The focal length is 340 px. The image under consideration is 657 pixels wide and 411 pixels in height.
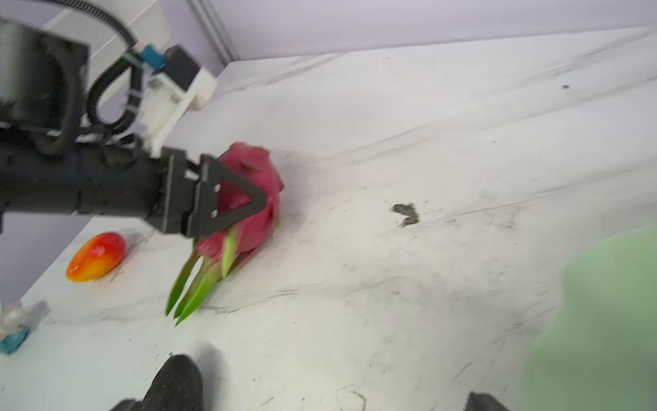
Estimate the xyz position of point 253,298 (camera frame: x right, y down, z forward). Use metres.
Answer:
(-0.080, 0.091, 0.345)

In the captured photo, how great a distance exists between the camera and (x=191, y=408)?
0.866 ft

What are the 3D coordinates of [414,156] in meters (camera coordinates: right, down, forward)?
(0.094, -0.051, 0.390)

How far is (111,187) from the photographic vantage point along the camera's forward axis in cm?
25.0

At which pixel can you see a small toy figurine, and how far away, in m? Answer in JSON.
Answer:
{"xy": [4, 326], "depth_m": 0.407}

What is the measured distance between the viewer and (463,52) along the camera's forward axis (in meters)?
0.473

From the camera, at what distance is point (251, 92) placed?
627 millimetres

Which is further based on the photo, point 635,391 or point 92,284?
point 92,284

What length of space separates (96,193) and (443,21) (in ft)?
1.593

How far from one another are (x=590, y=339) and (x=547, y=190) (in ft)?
0.473

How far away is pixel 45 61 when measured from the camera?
19.7cm

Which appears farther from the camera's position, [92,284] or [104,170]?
[92,284]

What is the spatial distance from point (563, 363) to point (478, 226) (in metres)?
0.137

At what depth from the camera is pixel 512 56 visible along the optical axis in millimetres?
434

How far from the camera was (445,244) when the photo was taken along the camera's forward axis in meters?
0.312

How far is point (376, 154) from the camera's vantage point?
413mm

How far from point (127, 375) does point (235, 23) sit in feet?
2.092
